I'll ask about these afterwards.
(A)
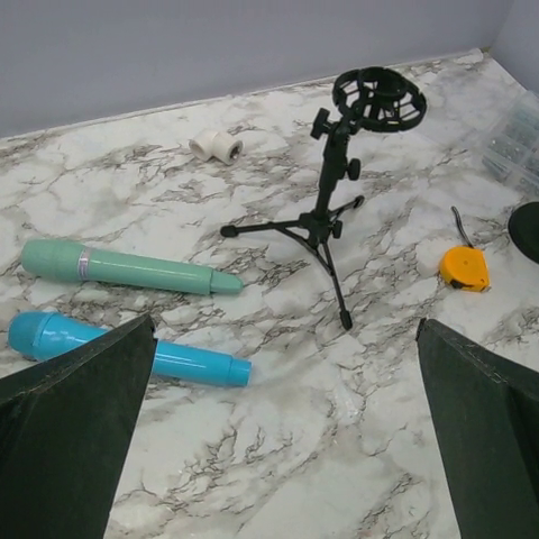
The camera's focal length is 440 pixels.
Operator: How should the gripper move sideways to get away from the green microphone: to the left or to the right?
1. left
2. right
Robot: 2
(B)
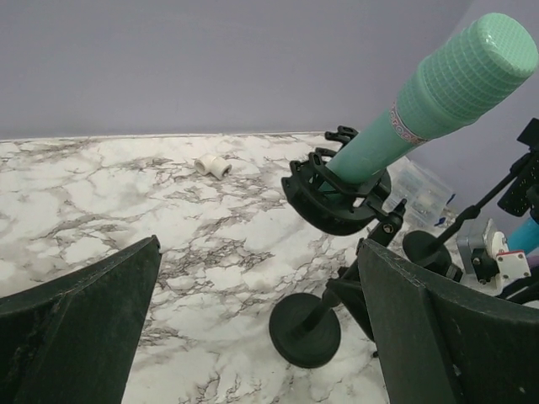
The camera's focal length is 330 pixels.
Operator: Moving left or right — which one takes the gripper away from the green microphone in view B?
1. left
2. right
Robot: 1
